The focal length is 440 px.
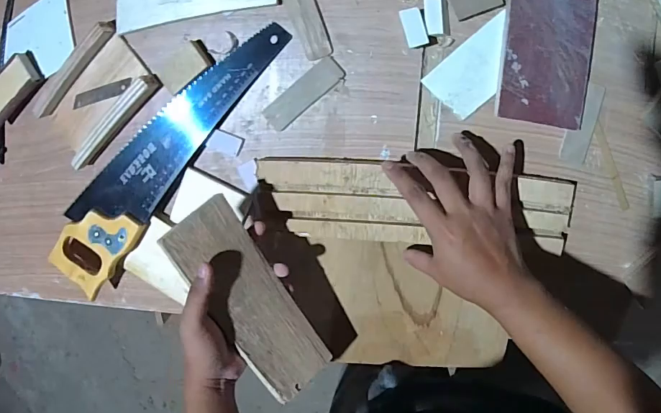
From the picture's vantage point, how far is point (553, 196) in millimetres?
440

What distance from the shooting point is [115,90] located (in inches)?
19.07

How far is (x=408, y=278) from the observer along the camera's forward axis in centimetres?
50.9

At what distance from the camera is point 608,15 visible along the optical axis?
389 mm

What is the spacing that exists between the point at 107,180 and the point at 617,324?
0.69 metres

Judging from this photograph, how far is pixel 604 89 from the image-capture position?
414 mm

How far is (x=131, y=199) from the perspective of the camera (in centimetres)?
50.2

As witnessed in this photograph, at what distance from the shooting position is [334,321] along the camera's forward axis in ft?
1.76

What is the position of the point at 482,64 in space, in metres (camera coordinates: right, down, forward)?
(0.152, -0.154, 0.426)

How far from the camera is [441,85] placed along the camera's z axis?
1.441 ft

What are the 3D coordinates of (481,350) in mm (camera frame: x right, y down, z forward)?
(195, 183, 528)

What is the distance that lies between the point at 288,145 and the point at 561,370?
1.175 ft

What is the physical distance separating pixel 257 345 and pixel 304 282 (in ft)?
0.37

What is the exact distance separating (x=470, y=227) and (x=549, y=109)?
0.16 m

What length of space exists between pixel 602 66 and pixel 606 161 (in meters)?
0.11

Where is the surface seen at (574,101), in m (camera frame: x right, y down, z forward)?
(0.248, -0.121, 0.406)

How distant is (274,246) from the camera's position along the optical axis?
51.7 centimetres

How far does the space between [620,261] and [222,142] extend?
0.51 meters
